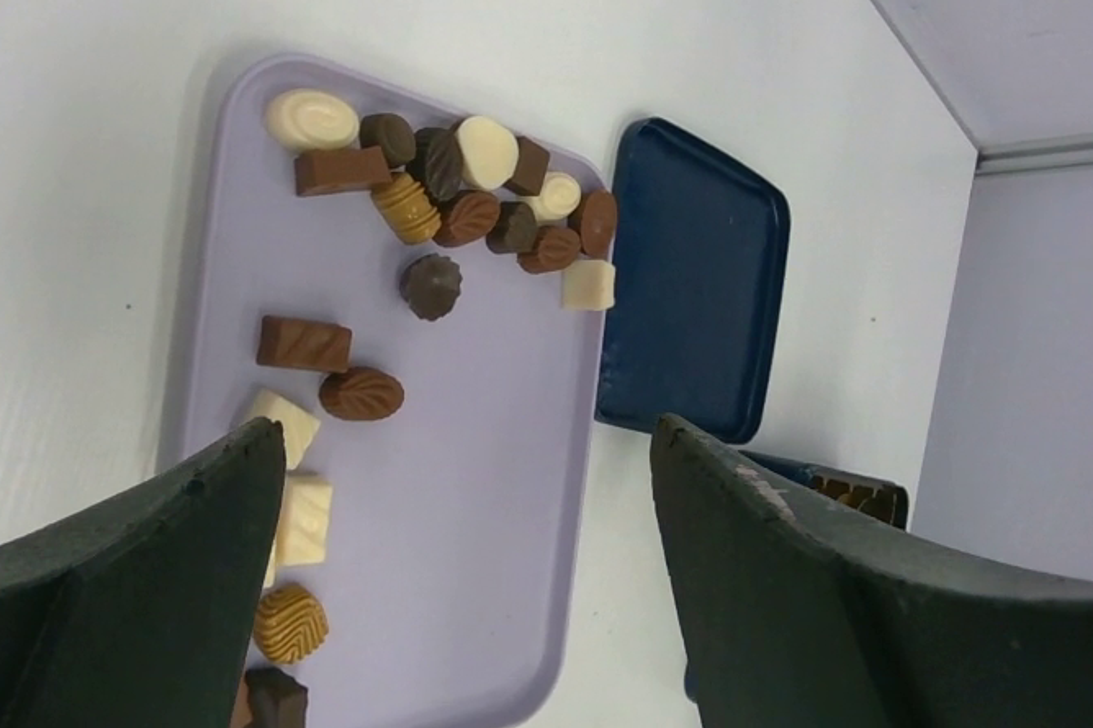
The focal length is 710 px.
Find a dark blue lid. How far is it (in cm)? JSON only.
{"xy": [701, 242], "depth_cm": 46.6}
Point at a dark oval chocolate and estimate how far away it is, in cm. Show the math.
Position in the image: (388, 133)
Opposite edges: (363, 118), (414, 156)
Size in pixels = √((414 − 363)² + (156 − 118)²) = 64 px
Physical size ≈ 2.7 cm
Depth = focal length × physical size / size in pixels = 710 × 2.7 / 64 = 30.0 cm
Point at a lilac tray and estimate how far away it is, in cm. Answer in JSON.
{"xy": [440, 583], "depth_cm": 35.0}
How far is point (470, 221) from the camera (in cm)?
32.9
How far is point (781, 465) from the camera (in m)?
0.48
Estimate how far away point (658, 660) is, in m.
0.47
